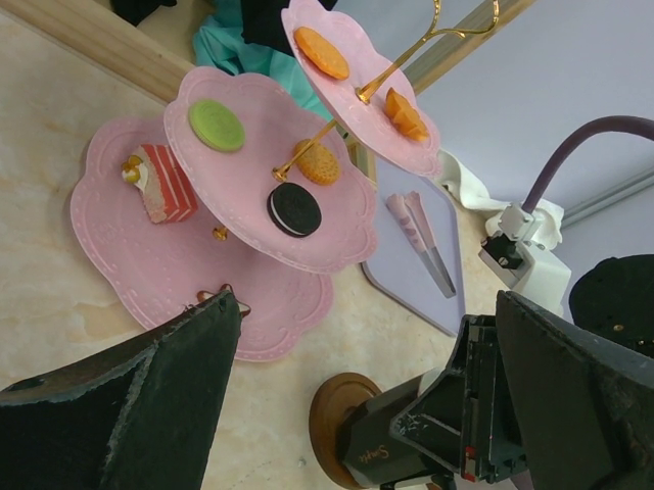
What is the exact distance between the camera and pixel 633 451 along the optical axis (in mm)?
69

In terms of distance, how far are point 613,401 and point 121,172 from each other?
0.396 meters

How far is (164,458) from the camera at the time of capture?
9.8cm

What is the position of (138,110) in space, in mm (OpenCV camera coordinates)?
(-182, -131, 445)

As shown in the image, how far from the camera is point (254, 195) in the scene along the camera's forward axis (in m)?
0.344

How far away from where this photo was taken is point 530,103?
73.8 centimetres

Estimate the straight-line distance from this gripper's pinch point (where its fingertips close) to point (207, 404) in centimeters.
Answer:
5.8

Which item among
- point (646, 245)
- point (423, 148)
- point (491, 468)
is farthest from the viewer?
point (646, 245)

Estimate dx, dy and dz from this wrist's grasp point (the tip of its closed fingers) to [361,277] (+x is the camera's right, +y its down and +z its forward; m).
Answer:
(0.031, 0.021, 0.411)

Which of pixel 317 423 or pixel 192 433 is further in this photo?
pixel 317 423

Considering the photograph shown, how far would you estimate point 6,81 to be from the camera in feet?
1.215

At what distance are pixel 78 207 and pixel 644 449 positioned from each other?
1.203 feet

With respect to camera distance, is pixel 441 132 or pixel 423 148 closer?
pixel 423 148

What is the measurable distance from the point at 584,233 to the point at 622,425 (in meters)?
1.018

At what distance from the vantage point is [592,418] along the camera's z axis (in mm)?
82

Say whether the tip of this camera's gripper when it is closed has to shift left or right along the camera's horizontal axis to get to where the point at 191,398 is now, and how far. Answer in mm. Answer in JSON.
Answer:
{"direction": "left", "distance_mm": 47}

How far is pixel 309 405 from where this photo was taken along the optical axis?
419mm

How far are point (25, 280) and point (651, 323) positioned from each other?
1.200 feet

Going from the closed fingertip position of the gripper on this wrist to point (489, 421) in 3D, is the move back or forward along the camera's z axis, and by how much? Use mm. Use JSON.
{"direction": "forward", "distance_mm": 102}

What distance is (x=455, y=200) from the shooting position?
87.2 cm

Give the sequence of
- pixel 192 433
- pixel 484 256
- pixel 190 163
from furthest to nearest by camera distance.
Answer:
pixel 190 163
pixel 484 256
pixel 192 433

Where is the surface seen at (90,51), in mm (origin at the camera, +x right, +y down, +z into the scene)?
(-216, -178, 423)

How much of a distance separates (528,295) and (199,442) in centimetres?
22.2

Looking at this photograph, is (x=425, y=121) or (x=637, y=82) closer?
(x=425, y=121)

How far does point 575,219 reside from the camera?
0.958m

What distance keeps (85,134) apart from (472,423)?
38.3cm

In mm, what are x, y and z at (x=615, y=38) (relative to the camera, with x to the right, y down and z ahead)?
(446, -320, 638)
